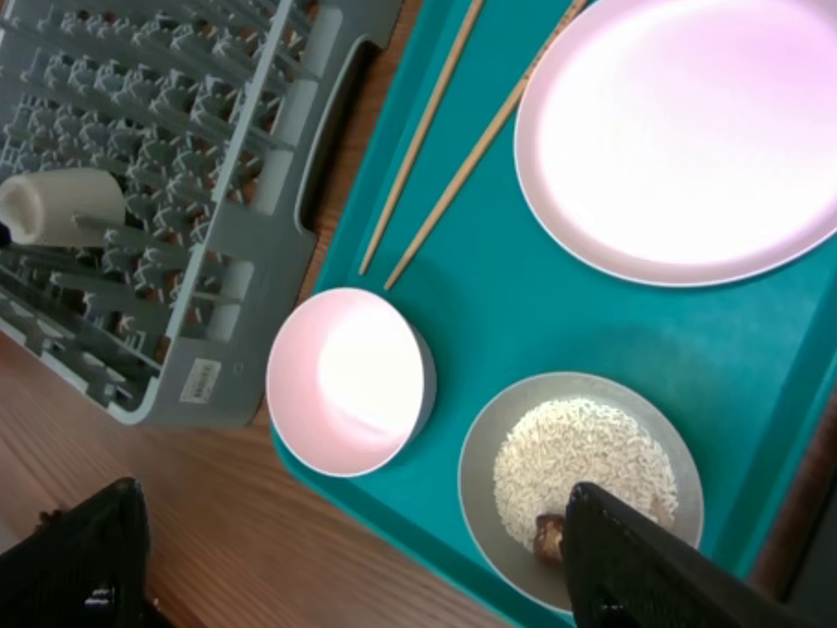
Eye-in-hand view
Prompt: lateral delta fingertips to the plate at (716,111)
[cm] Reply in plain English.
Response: Relative to the jaws, the side-to-side position of the plate at (716,111) is 20.1 centimeters right.

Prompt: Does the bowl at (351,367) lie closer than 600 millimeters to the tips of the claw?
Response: yes

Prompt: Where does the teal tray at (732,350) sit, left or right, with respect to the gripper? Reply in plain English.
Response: For alignment with the teal tray at (732,350), the direction of travel is right.

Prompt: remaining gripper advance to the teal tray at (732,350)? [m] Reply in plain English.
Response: Projected onto the approach axis, the distance from the fingertips to the teal tray at (732,350) comes to 0.203 meters.

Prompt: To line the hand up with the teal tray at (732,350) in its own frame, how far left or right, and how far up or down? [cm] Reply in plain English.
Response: To center the teal tray at (732,350) on the tool axis, the gripper moves 20.0 centimeters right and 8.7 centimeters down.

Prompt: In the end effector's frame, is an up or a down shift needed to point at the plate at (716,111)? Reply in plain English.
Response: For pointing at the plate at (716,111), the required vertical shift in the gripper's frame is up.

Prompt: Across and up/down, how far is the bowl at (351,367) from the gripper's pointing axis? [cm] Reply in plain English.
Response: To line the gripper up with the bowl at (351,367) in its own frame, it should move 0.3 centimeters left and 15.3 centimeters down.

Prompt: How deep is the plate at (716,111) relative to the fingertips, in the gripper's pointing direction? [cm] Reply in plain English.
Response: To be level with the plate at (716,111), the gripper must still advance 27.3 centimeters.

